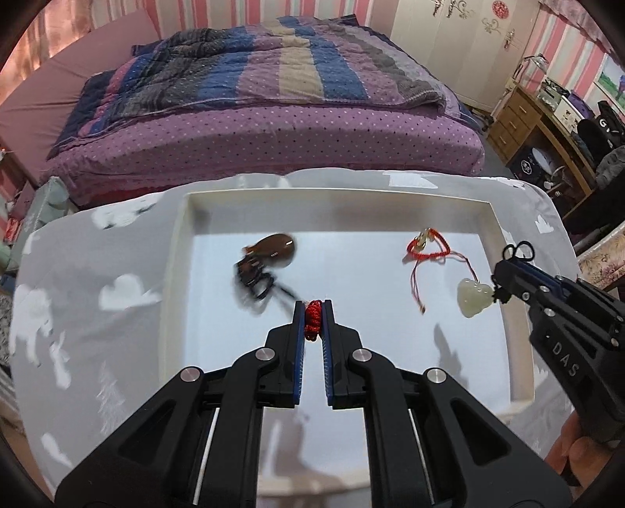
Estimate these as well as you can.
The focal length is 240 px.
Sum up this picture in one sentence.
A black gripper reaches over a white tray on a cloth-covered table in a bedroom, while a second handheld gripper holds a pale pendant on the right.
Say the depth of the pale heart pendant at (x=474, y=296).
5.8 in.
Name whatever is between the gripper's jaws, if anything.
The gripper's jaws are at a small red knotted piece.
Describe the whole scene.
A shallow white tray sits on a table with a grey cloth printed with white shapes, and small corded pendants are in and above it. Two black grippers are in view, and a hand is visible at the one on the right. Behind the table are a bed with a striped quilt, a pale wardrobe and a wooden desk against pink striped wallpaper.
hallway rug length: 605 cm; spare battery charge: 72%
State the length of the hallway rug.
The hallway rug is 605 cm long.
